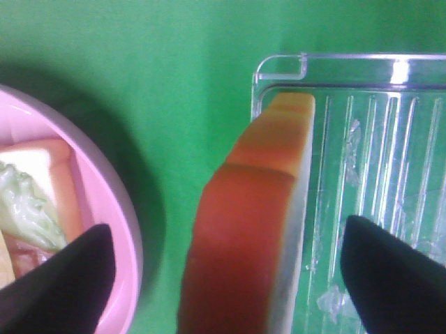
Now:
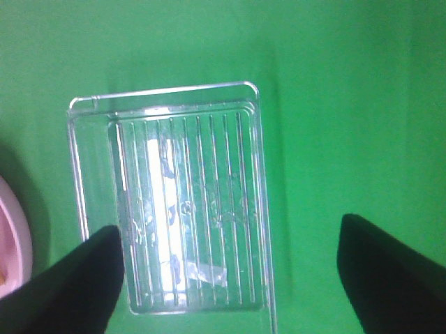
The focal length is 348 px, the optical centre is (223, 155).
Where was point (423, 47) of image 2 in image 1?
out of view
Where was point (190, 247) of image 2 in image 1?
hidden
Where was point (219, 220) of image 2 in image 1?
hidden
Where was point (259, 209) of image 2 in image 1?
out of view
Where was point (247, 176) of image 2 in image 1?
out of view
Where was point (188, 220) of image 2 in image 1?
hidden
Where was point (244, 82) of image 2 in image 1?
out of view
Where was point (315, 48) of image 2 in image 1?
out of view
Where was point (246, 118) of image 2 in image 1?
out of view
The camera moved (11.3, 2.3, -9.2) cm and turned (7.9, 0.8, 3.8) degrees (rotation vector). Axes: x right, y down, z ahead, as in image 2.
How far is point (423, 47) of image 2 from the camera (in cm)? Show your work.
Same point in image 1: out of view, so can't triangulate
Depth ≈ 26.0 cm
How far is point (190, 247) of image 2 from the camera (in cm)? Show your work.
Same point in image 1: hidden, so can't triangulate
Depth ≈ 29.5 cm
